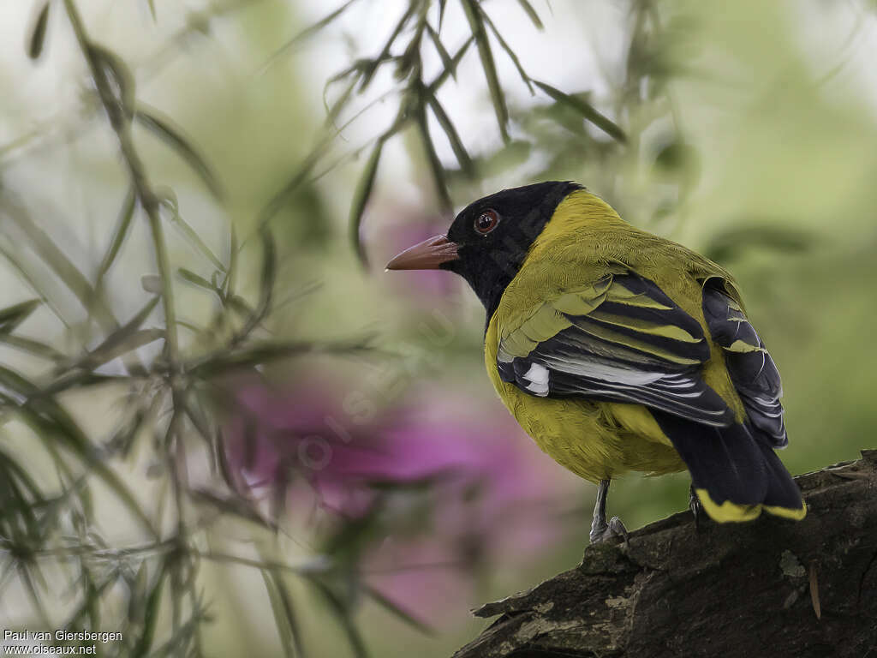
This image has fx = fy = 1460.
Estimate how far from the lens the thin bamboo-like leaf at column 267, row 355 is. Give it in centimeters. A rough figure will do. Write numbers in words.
fifty-two centimetres
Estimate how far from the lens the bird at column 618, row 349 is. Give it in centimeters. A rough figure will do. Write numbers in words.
forty-five centimetres
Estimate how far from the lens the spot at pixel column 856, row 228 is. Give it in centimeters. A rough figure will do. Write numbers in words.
sixty-five centimetres
